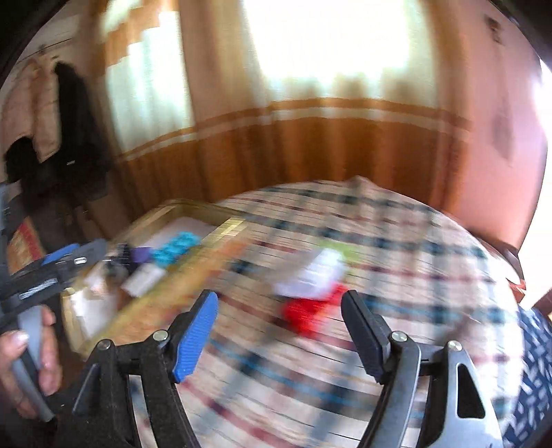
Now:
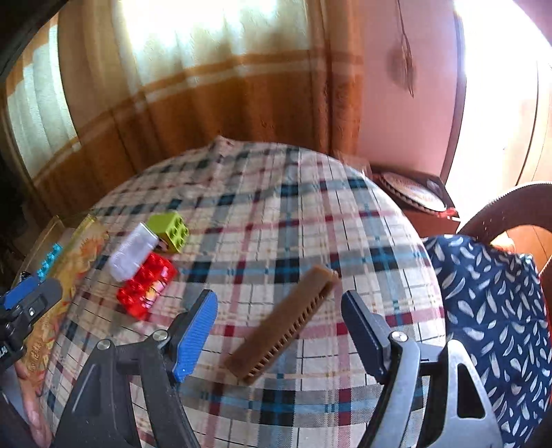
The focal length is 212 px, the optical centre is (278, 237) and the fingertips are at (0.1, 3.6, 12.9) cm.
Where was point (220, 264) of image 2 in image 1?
[385, 300]
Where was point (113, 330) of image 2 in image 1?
[263, 342]
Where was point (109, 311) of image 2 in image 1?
[260, 321]
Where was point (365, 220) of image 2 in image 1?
[486, 285]
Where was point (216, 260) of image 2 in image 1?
[383, 296]
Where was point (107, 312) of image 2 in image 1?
[257, 321]
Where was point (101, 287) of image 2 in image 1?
[246, 294]
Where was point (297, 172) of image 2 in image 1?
[438, 232]
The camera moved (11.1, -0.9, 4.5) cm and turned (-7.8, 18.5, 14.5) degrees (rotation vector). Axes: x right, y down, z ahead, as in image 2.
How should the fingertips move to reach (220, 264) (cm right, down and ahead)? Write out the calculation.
In image 1: (385, 300)
Lens distortion: too large to triangulate
Estimated depth ≈ 19.0 cm
Right of the camera = (x − centre x) × depth / focal length = (220 − 278) × 19.0 / 212 = -5.2 cm
Down from the camera = (y − centre y) × depth / focal length = (264 − 237) × 19.0 / 212 = 2.4 cm
From the fingertips = (right, down, depth) − fingertips = (-5.2, 2.4, 19.0) − (0.1, 3.6, 12.9) = (-5.3, -1.2, 6.1) cm
Would closing now pinch that exact spot? no
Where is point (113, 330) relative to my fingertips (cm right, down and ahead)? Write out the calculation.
In image 1: (263, 342)
Lens distortion: too large to triangulate
Estimated depth ≈ 14.6 cm
Right of the camera ≈ -16.3 cm
Down from the camera ≈ 9.2 cm
From the fingertips = (right, down, depth) − fingertips = (-16.3, 9.2, 14.6) − (0.1, 3.6, 12.9) = (-16.4, 5.6, 1.7) cm
Would closing now pinch that exact spot? no
